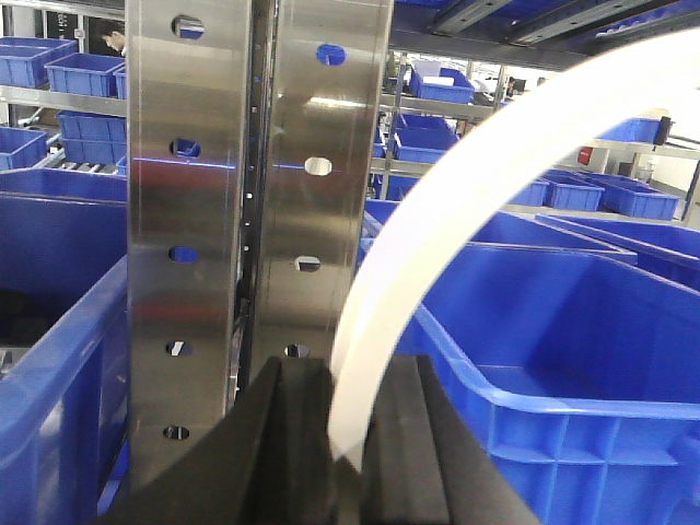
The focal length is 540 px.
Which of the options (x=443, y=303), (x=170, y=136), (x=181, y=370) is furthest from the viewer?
(x=443, y=303)

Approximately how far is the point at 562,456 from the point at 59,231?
1.936ft

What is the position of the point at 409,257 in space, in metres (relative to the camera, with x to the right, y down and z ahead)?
(0.012, 0.003, 0.093)

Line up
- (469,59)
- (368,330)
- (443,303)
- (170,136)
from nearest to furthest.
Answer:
1. (368,330)
2. (170,136)
3. (443,303)
4. (469,59)

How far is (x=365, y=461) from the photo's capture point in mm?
84

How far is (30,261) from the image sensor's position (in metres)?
0.66

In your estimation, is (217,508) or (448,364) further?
(448,364)

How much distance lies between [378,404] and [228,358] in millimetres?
174

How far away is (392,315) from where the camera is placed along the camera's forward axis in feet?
0.31

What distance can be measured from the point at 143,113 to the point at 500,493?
0.605 ft

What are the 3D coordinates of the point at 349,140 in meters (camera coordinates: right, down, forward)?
(0.005, -0.043, 0.237)

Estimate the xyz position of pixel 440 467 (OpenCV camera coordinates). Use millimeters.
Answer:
(14, 32, 75)

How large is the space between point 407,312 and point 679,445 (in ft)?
0.81

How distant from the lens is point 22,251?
2.137ft

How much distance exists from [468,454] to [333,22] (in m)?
0.18

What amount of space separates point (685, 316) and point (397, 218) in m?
0.51

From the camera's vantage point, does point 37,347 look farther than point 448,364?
No

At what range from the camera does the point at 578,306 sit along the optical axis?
26.89 inches

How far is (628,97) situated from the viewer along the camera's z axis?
87 millimetres

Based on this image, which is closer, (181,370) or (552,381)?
(181,370)

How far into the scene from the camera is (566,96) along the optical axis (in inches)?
3.50

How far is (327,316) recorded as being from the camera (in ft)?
0.90

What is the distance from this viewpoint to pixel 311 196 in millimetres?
246
